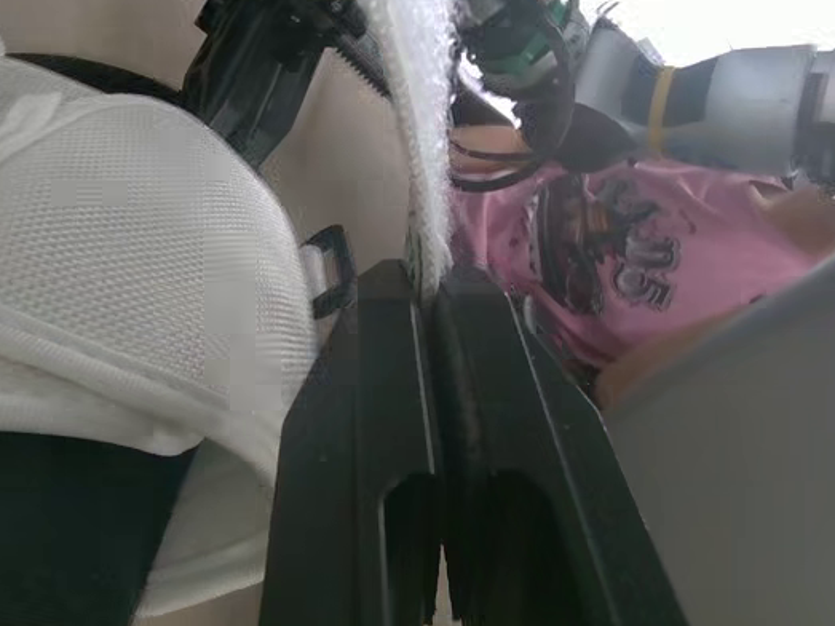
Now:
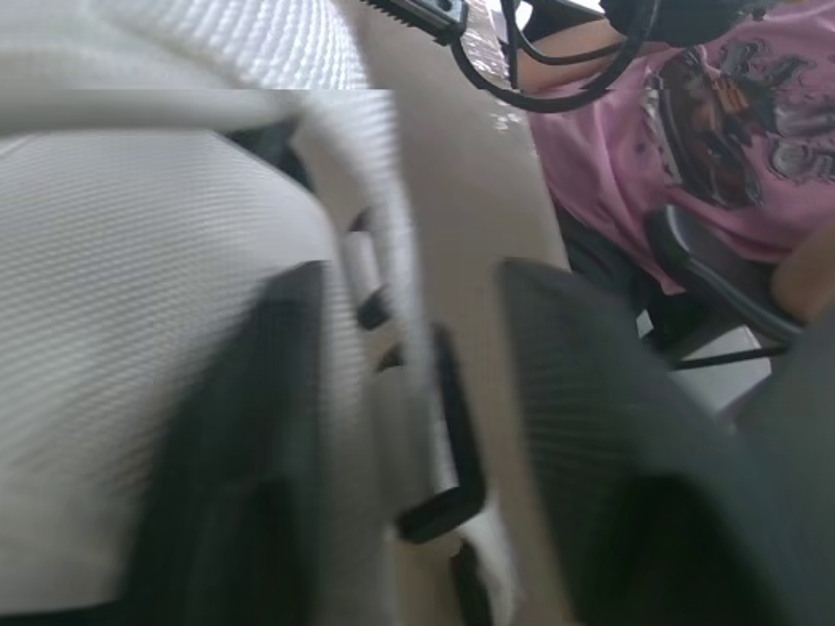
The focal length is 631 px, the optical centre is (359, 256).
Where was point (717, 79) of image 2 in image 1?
[592, 203]
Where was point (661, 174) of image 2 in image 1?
[527, 269]
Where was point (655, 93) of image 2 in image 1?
[536, 199]
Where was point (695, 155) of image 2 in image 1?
[557, 260]
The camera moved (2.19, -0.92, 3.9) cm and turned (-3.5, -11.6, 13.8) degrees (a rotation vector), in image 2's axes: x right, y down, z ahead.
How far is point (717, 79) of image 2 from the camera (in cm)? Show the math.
Match in image 1: (592, 203)
Lens distortion: small
Corrected for the turn = (592, 203) rotated by (3.5, 11.6, -13.8) degrees = (726, 80)
Disparity in x = 726 - 717 = 9 px, too small to triangulate
Estimated depth: about 80.0 cm
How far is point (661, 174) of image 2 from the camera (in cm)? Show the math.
Match in image 1: (527, 269)
Lens distortion: small
Corrected for the turn = (527, 269) rotated by (3.5, 11.6, -13.8) degrees = (666, 170)
Disparity in x = 666 - 661 = 5 px, too small to triangulate
Estimated depth: about 80.3 cm
